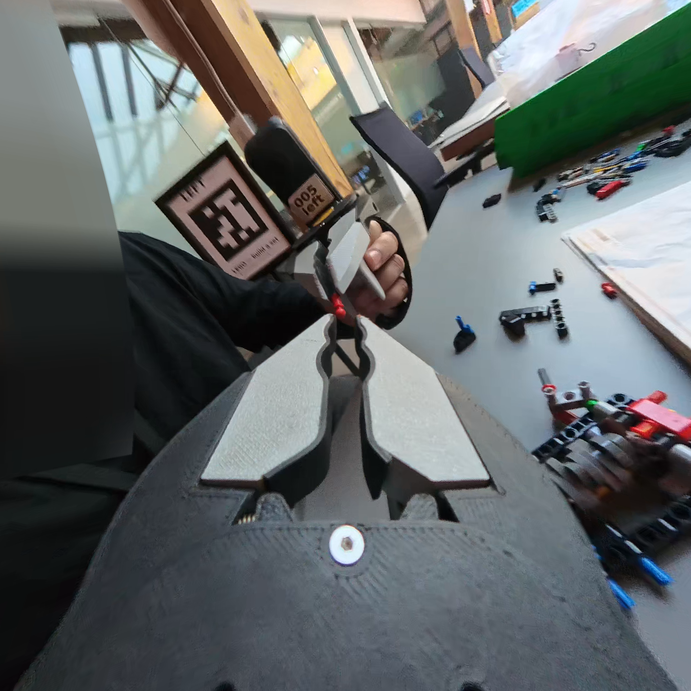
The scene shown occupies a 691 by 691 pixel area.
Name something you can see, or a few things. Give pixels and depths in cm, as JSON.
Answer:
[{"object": "thin black axle", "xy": [346, 358], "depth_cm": 111.5}, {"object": "grey table", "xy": [486, 243], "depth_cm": 39.4}, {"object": "green bin", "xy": [598, 101], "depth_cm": 39.1}, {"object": "partly built model", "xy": [617, 430], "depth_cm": 13.3}]

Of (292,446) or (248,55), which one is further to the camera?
(248,55)

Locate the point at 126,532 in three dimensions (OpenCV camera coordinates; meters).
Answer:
(-0.041, 0.035, 0.055)

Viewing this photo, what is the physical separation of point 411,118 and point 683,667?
6.373 meters

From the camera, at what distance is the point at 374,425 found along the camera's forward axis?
7.7cm

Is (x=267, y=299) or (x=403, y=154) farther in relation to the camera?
(x=403, y=154)

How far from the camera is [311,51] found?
3.601 metres

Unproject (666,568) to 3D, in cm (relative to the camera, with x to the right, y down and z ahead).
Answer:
(12.6, 8.7, 11.3)

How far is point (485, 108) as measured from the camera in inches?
27.09

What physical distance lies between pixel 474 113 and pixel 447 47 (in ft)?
20.753

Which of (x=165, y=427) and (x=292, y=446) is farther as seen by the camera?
(x=165, y=427)

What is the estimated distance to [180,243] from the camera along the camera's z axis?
2.279 metres

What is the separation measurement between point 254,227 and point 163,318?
1.748ft

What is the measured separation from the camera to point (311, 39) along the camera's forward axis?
3.582 m

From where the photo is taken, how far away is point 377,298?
0.860 feet

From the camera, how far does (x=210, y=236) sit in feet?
2.589

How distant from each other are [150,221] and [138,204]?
20.5 cm

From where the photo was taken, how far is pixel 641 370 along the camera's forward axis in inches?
6.72
